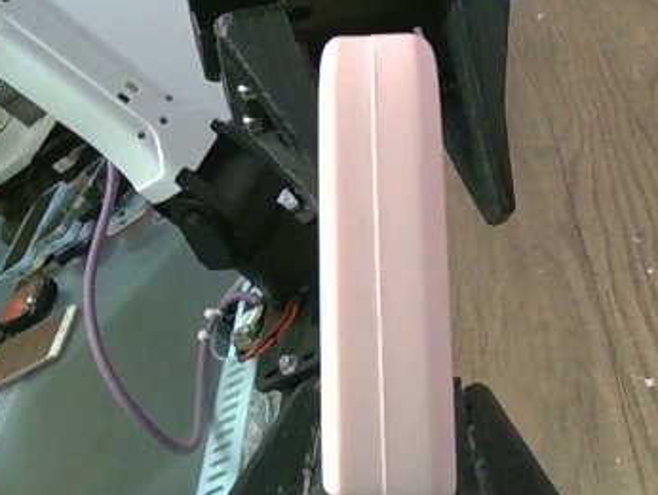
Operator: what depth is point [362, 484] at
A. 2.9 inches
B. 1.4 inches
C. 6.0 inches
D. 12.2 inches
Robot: A
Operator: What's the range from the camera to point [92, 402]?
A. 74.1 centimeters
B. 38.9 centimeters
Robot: A
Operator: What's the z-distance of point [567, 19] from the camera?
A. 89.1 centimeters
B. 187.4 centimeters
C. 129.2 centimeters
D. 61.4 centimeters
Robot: D
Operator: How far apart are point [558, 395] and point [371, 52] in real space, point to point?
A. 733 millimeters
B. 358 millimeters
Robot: B
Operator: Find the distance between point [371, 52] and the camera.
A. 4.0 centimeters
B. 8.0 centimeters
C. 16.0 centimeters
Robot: B
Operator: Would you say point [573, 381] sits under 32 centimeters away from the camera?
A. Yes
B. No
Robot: B
